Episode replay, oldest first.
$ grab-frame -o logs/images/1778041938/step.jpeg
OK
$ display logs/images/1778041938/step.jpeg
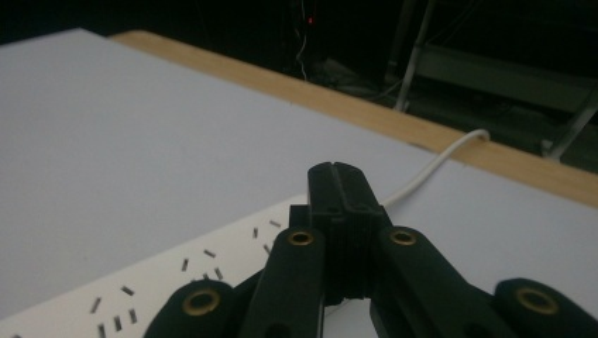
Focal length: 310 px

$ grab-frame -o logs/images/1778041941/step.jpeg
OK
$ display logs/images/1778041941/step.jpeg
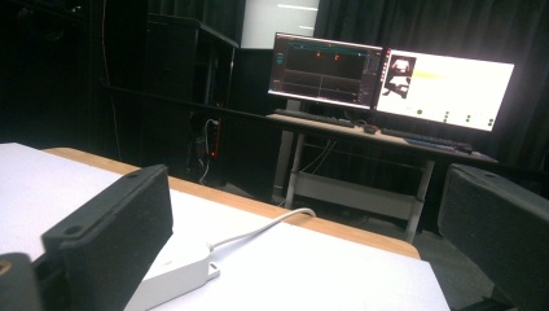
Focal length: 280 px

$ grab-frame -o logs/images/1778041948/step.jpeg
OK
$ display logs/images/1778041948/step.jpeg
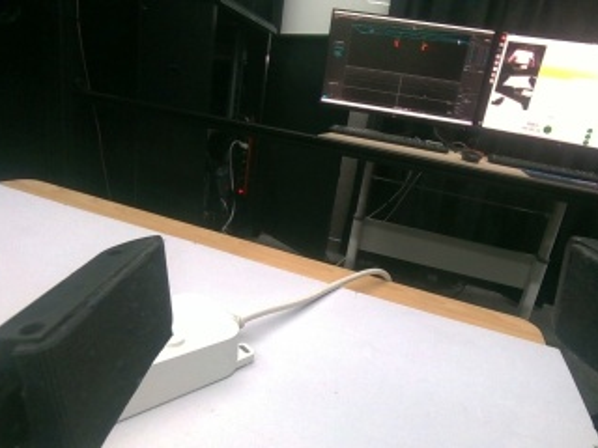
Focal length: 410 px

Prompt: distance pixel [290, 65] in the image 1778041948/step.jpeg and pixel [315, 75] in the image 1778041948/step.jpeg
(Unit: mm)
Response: Looks like 147 mm.

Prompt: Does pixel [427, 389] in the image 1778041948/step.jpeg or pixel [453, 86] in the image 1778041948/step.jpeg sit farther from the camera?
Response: Pixel [453, 86] in the image 1778041948/step.jpeg is more distant.

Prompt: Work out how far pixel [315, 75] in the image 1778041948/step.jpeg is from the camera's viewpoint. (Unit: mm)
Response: 2097 mm or so.

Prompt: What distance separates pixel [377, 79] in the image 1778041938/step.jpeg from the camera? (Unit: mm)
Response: Approximately 1961 mm.

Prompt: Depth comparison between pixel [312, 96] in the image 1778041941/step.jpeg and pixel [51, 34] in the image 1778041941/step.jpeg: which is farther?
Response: Pixel [312, 96] in the image 1778041941/step.jpeg is deeper.

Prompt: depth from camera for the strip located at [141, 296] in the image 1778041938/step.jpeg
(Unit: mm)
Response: Maybe 151 mm.

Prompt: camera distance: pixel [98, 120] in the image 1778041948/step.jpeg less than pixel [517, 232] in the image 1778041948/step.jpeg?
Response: Yes.

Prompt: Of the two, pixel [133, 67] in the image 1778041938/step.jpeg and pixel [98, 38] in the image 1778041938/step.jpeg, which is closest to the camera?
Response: Should be pixel [133, 67] in the image 1778041938/step.jpeg.

